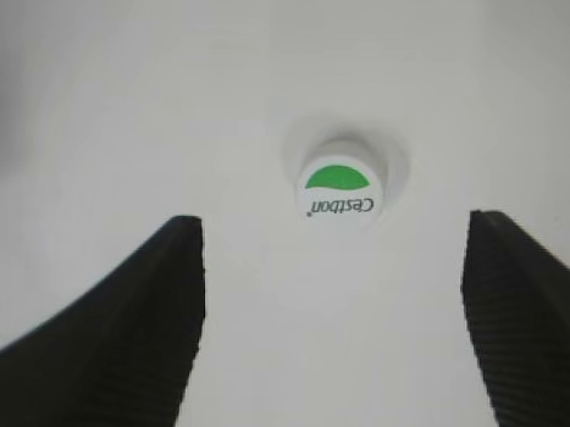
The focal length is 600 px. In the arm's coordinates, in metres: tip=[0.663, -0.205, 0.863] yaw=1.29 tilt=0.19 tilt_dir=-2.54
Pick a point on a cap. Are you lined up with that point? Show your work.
Cap: at (341, 189)
Spot straight below the gripper: (361, 153)
Offset right in the image: about -0.006 m
Offset up in the image: about -0.011 m
Image right, in the arm's axes = (cos(yaw), sin(yaw)) = (cos(1.29), sin(1.29)) = (0.277, 0.961)
Image up, in the arm's axes = (-sin(yaw), cos(yaw)) = (-0.961, 0.277)
Move = offset right * image right + offset up * image up = -0.006 * (0.277, 0.961) + (-0.011) * (-0.961, 0.277) = (0.009, -0.009) m
Target = tip + move = (0.663, -0.205) + (0.009, -0.009) = (0.672, -0.214) m
Length of the move = sqrt(0.009^2 + (-0.009)^2) = 0.013 m
Lined up (within 0.02 m)? 0.013 < 0.02, so yes
